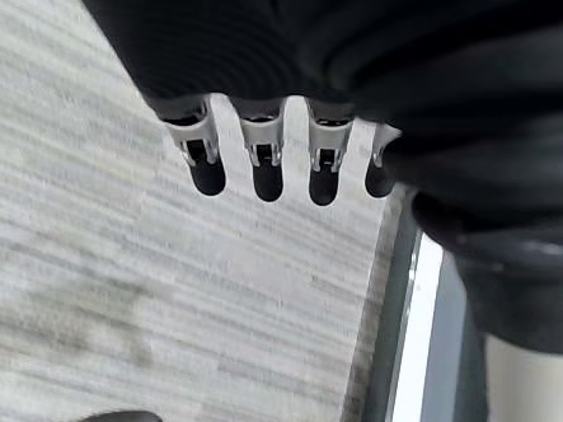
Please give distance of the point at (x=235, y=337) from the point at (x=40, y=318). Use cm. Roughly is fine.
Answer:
26
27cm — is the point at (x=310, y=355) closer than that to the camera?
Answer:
No
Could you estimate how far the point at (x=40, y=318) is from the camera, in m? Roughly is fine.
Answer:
0.55
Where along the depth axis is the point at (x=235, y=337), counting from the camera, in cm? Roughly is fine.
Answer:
62
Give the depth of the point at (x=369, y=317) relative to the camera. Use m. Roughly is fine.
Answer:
0.72
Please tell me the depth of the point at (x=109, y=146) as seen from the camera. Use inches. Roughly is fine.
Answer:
26
